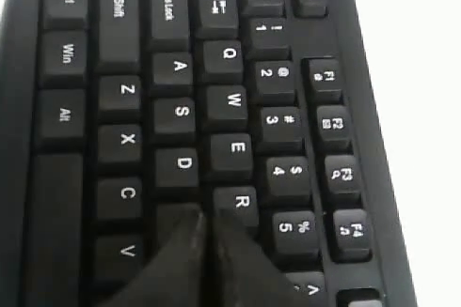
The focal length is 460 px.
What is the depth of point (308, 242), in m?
0.150
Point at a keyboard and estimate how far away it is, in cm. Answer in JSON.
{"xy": [150, 93], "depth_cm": 16.7}
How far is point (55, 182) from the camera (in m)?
0.152
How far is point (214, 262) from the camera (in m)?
0.099
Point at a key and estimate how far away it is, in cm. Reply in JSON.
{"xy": [119, 55], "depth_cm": 16.9}
